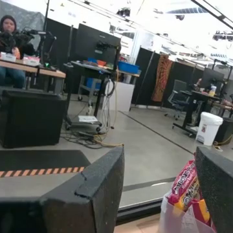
[request] how far is the red packets at pixel column 186, row 186 away from the gripper tips
[reply] 27.9 centimeters
